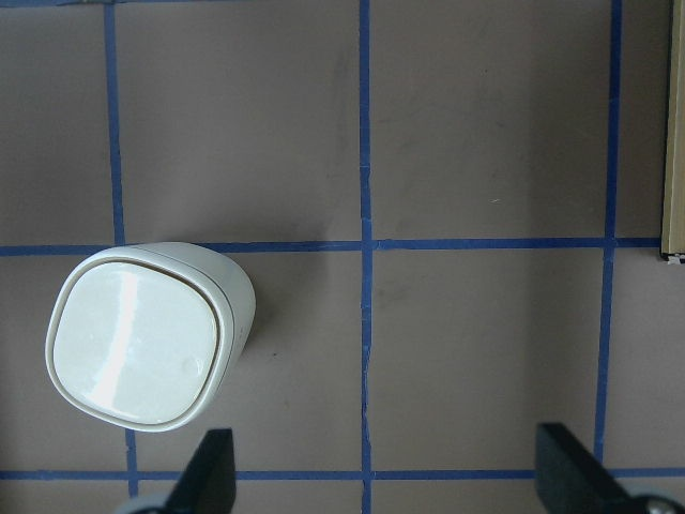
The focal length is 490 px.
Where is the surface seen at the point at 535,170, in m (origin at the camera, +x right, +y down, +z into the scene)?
(0.180, -0.080, 0.476)

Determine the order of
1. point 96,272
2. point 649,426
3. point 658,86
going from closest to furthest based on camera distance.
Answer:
point 96,272 < point 658,86 < point 649,426

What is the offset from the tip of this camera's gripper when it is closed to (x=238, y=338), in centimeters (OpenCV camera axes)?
(-9.9, 0.8, 23.5)

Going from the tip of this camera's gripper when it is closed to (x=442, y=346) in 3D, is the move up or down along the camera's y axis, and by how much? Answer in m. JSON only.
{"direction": "down", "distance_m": 0.033}

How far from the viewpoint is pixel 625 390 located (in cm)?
49.9

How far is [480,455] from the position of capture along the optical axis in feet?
1.67

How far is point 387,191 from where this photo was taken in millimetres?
480

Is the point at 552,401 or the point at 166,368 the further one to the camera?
the point at 552,401

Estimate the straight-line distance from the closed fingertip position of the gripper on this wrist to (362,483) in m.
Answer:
0.40

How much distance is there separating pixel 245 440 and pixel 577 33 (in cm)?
51.4

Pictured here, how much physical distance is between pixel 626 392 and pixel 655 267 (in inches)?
5.11

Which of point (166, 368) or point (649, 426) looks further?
point (649, 426)

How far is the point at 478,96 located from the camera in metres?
0.47

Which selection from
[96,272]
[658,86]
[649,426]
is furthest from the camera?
[649,426]

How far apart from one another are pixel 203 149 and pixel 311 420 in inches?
11.48

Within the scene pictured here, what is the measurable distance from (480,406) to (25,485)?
1.597 feet

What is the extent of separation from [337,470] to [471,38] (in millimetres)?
448

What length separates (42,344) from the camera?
503mm

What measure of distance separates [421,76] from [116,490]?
0.53 meters

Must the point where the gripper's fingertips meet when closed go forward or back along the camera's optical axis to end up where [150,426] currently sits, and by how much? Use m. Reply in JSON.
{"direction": "forward", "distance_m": 0.210}

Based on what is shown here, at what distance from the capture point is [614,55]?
0.46 metres

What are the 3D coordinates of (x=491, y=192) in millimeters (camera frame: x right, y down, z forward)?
(138, -59, 479)

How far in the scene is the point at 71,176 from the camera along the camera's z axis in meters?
0.48

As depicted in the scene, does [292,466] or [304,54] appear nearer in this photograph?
[304,54]

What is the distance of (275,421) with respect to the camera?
50.8 cm

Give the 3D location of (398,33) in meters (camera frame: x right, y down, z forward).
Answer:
(0.047, -0.206, 0.463)

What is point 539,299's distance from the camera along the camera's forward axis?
1.608 ft
